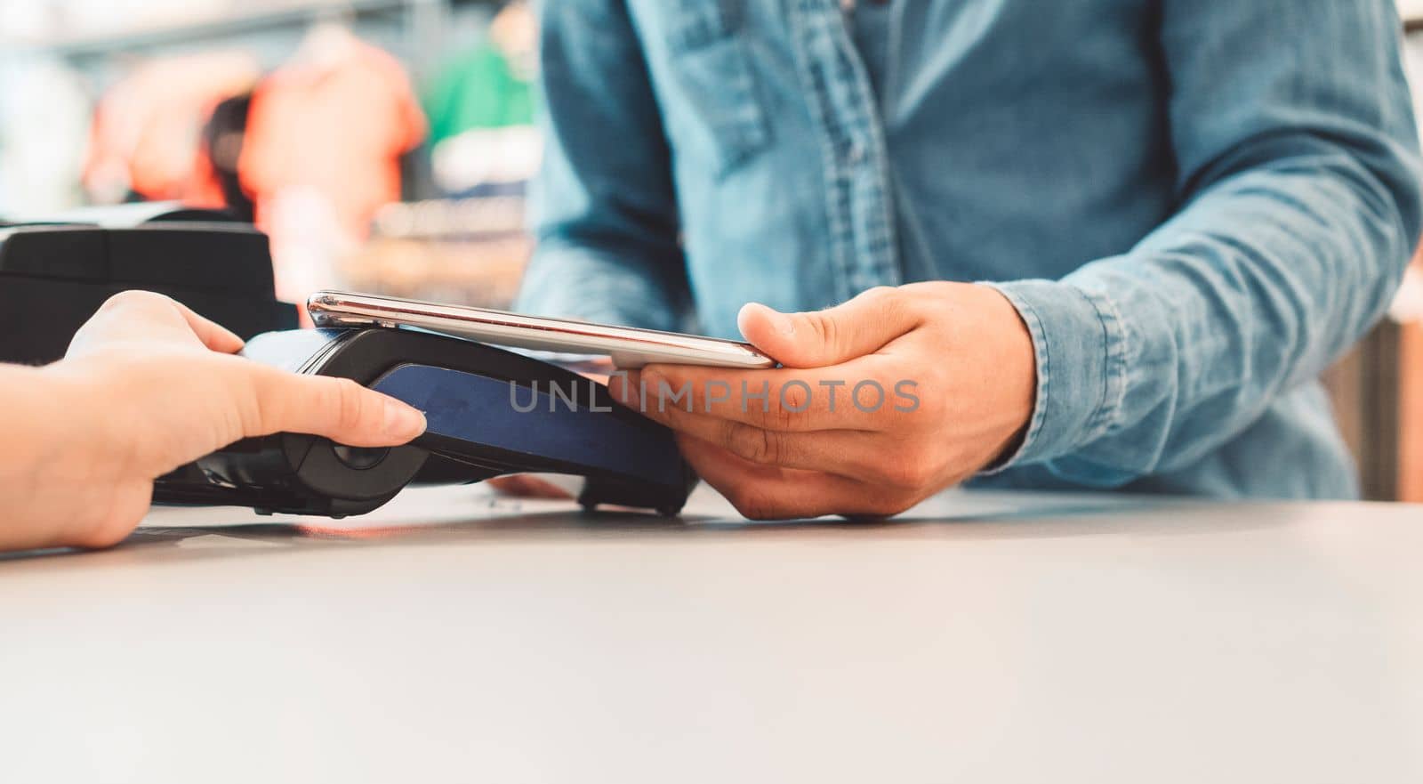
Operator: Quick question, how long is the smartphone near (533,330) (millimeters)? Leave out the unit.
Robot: 138
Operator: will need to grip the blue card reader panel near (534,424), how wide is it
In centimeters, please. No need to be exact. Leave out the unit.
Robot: 2
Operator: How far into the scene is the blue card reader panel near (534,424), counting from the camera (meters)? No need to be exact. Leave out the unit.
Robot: 0.42
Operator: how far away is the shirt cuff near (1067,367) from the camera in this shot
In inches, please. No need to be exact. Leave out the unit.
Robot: 17
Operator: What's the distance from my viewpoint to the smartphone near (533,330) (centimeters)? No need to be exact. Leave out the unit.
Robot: 38
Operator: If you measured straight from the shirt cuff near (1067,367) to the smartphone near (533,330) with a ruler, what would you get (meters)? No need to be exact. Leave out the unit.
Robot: 0.18
